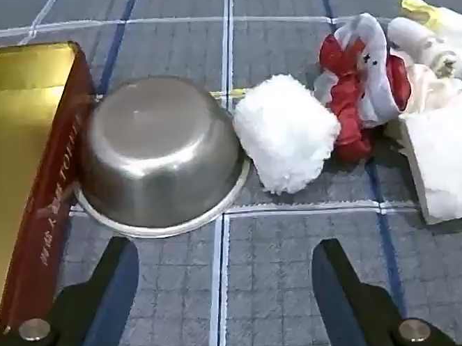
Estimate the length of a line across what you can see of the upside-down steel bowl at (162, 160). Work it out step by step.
Real size ≈ 11.1 cm
Opposite edges: (157, 237), (171, 76)
Apparent size = sqrt((171 - 157)^2 + (237 - 76)^2) = 162 px
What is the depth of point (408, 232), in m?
0.25
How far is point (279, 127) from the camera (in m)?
0.26
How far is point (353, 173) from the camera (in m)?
0.29
